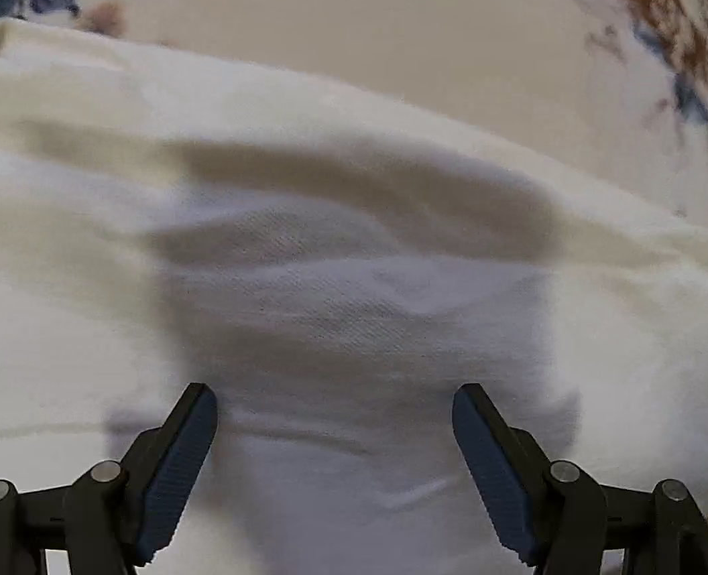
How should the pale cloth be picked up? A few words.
Pinch a fold gently, then lift
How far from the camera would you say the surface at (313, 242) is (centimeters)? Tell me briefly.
11.9 cm, roughly.
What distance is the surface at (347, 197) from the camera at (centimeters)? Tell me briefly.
The camera is 12.2 cm from the surface at (347, 197).
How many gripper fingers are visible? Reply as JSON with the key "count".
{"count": 2}
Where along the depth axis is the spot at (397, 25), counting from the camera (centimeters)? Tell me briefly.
Around 13.9 cm.
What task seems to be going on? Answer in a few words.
Possibly picking up or arranging fabric
